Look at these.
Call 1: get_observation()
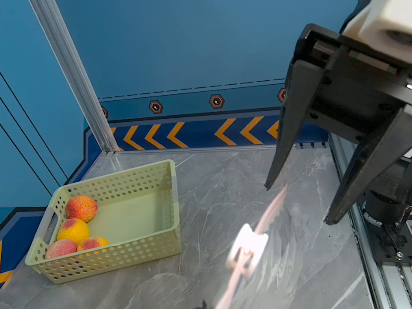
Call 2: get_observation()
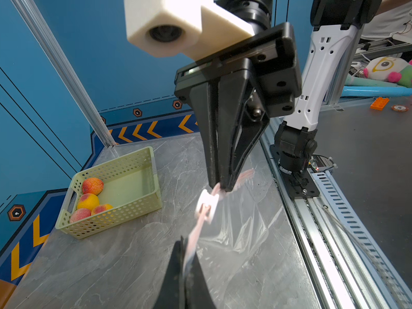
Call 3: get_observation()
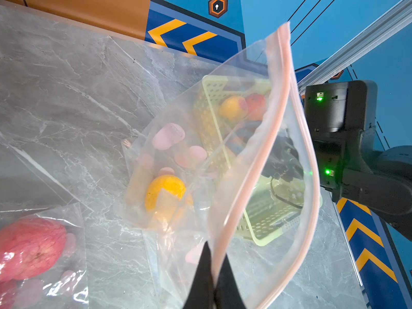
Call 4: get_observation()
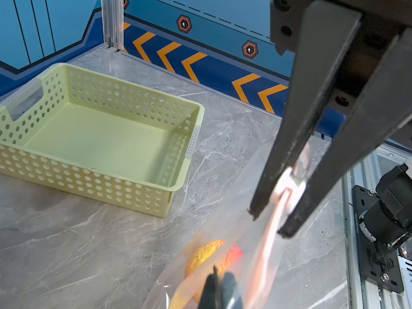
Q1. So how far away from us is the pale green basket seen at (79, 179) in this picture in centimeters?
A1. 39 centimeters

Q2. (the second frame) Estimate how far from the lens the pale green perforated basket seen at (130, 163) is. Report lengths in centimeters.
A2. 62 centimeters

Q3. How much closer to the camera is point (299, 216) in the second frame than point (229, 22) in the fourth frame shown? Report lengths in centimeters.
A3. 21 centimeters

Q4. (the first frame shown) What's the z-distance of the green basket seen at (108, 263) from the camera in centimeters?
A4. 51 centimeters

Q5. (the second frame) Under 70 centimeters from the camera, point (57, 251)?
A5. Yes

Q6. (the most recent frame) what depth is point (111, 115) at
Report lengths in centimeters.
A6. 57 centimeters

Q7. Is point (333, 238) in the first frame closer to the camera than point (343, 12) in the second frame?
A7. No

